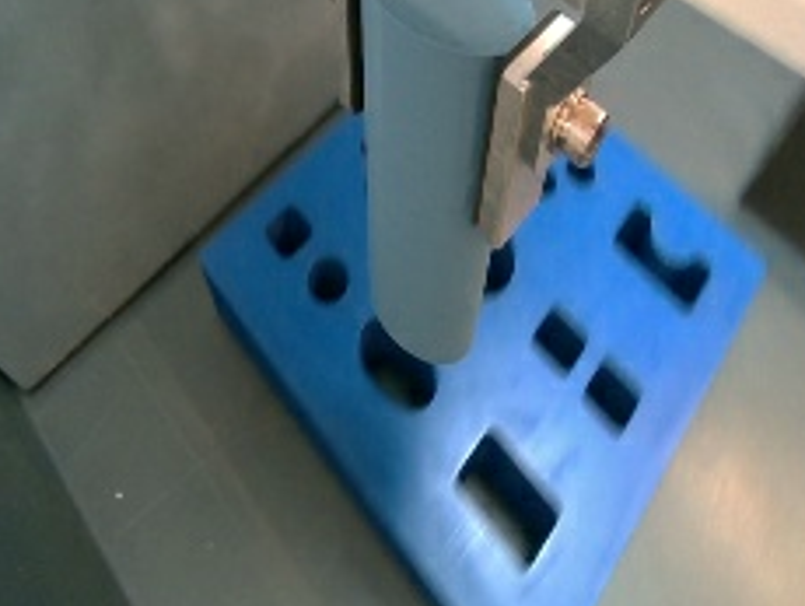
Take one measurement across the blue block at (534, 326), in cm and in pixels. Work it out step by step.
True size ≈ 23.4 cm
Endpoints: (352, 488), (684, 193)
Size in pixels = sqrt((684 - 352)^2 + (488 - 193)^2) = 444 px
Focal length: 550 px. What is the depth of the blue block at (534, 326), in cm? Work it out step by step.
Depth = focal length * true size / size in pixels = 550 * 23.4 / 444 = 29.0 cm
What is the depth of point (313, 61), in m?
0.392
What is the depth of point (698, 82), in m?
0.442
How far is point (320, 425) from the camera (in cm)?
26.2
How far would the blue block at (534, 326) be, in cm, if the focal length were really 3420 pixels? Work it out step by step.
Depth = focal length * true size / size in pixels = 3420 * 23.4 / 444 = 180.2 cm
